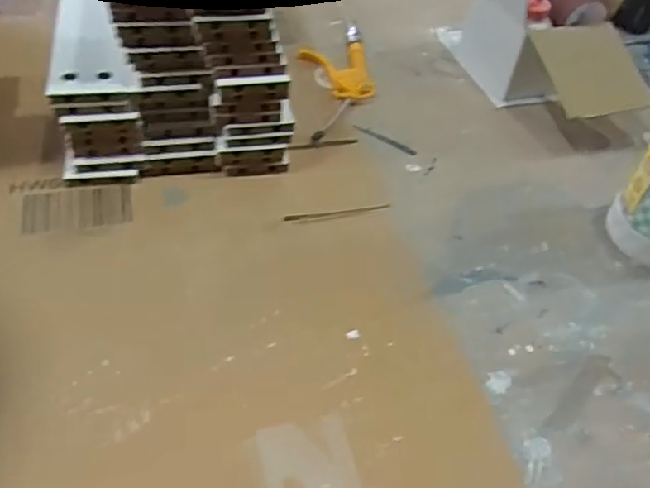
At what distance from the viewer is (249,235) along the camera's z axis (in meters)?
0.64

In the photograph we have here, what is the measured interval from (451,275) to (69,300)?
351mm

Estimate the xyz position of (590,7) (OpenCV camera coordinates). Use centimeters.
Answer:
(33.3, -29.7, 81.9)

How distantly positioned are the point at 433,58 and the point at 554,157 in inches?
9.48

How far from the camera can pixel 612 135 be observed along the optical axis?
0.84m

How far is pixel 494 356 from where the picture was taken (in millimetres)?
569

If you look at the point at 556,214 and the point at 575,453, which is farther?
the point at 556,214

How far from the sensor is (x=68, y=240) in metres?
0.61

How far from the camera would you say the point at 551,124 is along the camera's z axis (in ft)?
2.70

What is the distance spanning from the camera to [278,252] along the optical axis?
24.63 inches

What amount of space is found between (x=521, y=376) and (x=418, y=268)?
140 millimetres

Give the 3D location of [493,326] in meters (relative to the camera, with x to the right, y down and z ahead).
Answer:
(0.153, 0.075, 0.592)

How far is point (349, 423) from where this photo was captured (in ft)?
1.65

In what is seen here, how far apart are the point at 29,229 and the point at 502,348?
0.45m

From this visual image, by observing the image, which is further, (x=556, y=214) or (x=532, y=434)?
(x=556, y=214)

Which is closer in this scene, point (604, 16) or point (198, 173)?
point (198, 173)

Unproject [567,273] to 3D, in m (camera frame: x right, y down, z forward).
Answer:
(0.243, 0.029, 0.653)

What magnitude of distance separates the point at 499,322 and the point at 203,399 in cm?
27.3

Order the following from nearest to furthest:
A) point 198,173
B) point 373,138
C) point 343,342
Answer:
point 343,342
point 198,173
point 373,138

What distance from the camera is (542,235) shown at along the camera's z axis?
2.251 ft

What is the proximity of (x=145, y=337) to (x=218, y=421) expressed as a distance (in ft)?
0.34

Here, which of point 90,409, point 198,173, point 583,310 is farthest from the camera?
point 198,173

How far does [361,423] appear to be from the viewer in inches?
19.92
